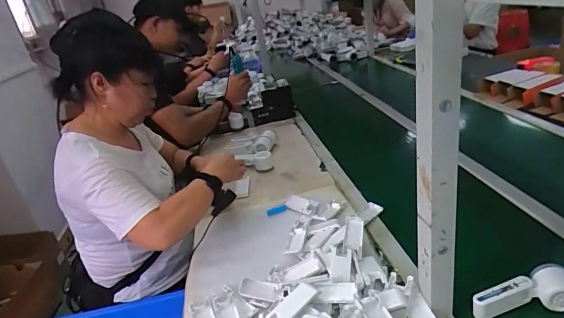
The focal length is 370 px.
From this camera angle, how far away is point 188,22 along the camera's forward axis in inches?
56.94

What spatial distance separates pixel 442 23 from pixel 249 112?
4.062 ft

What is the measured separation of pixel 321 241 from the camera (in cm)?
80.2

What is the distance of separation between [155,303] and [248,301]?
0.28 meters

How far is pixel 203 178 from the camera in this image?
0.85m

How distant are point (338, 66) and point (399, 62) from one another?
17.43 inches

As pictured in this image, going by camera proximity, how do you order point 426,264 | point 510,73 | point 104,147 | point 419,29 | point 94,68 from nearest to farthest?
1. point 419,29
2. point 426,264
3. point 94,68
4. point 104,147
5. point 510,73

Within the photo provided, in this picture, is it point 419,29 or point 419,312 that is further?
point 419,312

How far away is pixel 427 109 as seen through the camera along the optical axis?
1.615 ft

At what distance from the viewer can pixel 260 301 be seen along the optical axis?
27.15 inches

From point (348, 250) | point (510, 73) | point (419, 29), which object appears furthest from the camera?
point (510, 73)

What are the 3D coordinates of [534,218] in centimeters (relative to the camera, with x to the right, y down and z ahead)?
(53.5, 12.5, 79.3)

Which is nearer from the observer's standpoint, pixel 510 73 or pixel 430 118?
pixel 430 118

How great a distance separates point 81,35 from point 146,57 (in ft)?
0.48

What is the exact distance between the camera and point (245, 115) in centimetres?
160.1

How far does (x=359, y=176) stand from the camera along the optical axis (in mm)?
1842

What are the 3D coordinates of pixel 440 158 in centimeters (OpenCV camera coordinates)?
(21.2, -0.1, 49.9)

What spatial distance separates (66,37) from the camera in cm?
83.9

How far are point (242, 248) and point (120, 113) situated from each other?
1.457 feet

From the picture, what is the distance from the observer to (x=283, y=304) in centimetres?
63.2

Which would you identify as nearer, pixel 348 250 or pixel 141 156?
pixel 348 250

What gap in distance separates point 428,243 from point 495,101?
1149 millimetres

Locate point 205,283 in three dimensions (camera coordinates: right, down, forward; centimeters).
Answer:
(-16.0, 26.0, 78.4)
